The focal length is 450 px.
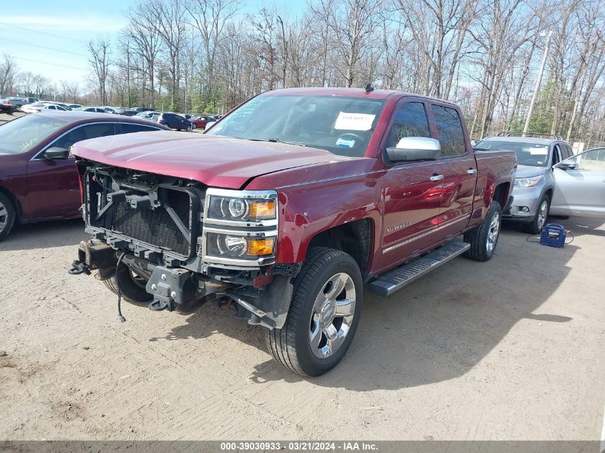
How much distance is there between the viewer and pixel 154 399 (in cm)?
294

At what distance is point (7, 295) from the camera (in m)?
4.25

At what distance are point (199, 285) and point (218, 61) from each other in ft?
173

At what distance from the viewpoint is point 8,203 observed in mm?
5715

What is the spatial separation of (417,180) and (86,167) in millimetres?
2766

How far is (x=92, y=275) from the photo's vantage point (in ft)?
16.0

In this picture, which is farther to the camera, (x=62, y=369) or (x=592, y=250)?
(x=592, y=250)

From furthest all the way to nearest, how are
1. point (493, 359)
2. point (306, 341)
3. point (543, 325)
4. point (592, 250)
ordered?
1. point (592, 250)
2. point (543, 325)
3. point (493, 359)
4. point (306, 341)

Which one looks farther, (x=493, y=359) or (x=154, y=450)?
(x=493, y=359)

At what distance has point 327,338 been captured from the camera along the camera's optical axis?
3.32 m

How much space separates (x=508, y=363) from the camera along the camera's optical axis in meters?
3.72

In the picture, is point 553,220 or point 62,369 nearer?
point 62,369

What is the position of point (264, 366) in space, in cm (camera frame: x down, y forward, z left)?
(106, 342, 29)

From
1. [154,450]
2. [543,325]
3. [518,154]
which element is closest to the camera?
[154,450]

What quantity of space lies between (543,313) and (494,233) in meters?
2.10

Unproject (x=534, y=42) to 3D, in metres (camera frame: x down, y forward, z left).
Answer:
(-10.44, 25.52, -13.16)

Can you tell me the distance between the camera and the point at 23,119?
682cm

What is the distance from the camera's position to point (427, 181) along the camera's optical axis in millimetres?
4254

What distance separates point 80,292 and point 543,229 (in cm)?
742

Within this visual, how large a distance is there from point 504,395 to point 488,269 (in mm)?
3307

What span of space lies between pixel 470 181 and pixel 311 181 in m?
3.08

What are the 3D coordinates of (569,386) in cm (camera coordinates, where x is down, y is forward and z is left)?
(123, 346, -205)

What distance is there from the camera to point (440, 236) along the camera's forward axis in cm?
494
